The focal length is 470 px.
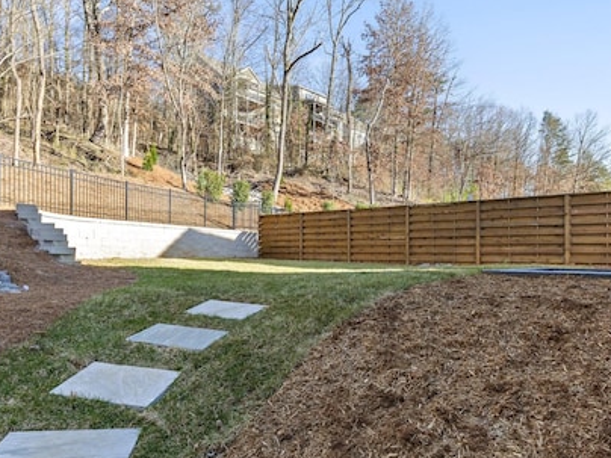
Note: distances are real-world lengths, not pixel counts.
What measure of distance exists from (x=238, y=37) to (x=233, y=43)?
1.05ft

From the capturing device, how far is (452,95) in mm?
21290

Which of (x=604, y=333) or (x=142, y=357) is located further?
(x=142, y=357)

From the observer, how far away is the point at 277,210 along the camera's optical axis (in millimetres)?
15690

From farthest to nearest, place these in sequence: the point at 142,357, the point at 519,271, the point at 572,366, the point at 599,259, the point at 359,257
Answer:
the point at 359,257
the point at 599,259
the point at 519,271
the point at 142,357
the point at 572,366

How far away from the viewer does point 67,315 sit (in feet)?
12.5

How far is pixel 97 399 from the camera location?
8.40ft

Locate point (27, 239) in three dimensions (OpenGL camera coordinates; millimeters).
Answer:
(-4325, -199, -8069)

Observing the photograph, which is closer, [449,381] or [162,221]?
[449,381]

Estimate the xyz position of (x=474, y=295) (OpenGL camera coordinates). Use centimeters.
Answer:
(122, -48, -321)

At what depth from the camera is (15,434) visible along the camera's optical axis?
88.8 inches

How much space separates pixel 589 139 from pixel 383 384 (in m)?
27.7

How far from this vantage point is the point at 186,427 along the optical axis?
227cm

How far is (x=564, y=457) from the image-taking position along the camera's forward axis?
53.2 inches

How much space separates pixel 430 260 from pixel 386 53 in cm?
1163

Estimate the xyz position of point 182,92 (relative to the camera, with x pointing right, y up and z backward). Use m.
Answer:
(-4.15, 4.68, -17.32)

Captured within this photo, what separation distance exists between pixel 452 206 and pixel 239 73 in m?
15.5

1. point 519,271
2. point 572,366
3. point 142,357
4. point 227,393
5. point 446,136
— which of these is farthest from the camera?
point 446,136

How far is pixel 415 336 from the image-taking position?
8.46 feet

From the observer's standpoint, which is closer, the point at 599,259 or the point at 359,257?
the point at 599,259

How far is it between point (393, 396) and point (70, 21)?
19325 millimetres

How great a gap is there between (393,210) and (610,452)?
972cm

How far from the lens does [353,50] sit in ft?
65.6
